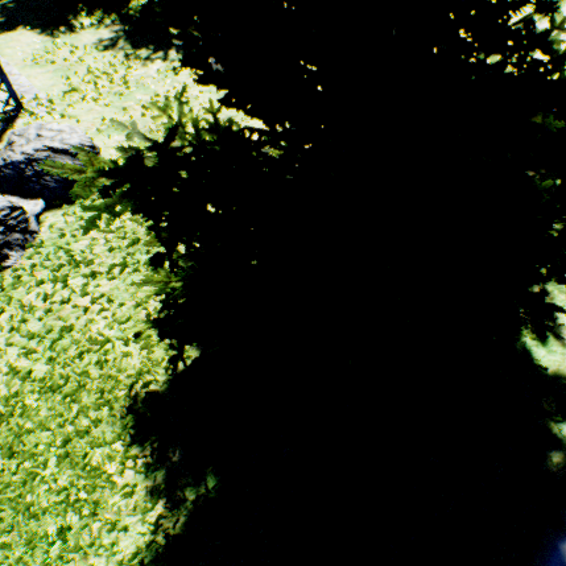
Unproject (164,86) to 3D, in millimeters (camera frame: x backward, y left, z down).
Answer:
(-9488, 2569, -4425)

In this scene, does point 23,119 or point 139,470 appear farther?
point 23,119

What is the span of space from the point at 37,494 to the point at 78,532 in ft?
1.73

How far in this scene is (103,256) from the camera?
6170 millimetres

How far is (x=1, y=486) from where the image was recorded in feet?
14.1

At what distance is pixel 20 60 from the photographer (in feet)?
35.2

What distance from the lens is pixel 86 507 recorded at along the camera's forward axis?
409 centimetres

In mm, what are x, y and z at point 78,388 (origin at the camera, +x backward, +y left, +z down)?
(-4852, 2087, 1067)

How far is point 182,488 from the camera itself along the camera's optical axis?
4.11 meters

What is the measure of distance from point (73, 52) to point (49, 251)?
24.3 feet

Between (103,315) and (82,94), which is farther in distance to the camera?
(82,94)

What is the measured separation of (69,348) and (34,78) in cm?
788

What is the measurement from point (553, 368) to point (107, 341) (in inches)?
200

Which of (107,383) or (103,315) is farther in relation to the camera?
(103,315)

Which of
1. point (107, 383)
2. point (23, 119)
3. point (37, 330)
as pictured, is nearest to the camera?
point (107, 383)

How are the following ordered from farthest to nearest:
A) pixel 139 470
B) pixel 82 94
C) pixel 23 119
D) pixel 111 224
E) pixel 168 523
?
pixel 82 94 → pixel 23 119 → pixel 111 224 → pixel 139 470 → pixel 168 523

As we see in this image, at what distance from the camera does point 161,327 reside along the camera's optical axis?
173 inches

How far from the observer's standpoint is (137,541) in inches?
154

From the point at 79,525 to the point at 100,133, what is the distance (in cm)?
673

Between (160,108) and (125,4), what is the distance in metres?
11.3

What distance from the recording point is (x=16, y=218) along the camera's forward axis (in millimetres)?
6286

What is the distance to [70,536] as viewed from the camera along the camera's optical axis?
3.95 metres

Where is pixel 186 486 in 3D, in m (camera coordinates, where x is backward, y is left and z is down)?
(-4.16, 0.83, 1.82)
